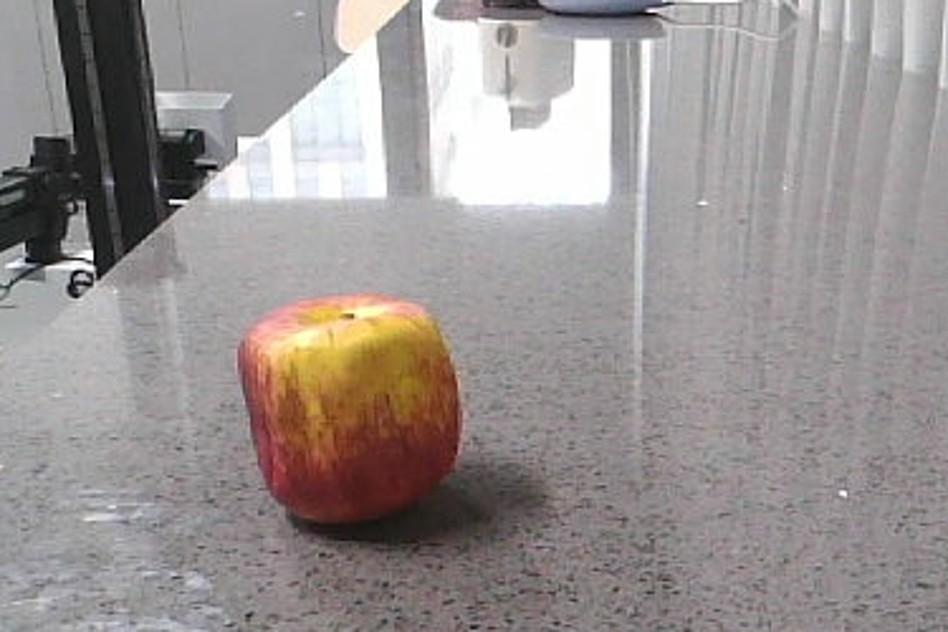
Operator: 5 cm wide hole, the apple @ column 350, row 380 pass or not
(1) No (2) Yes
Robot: 1
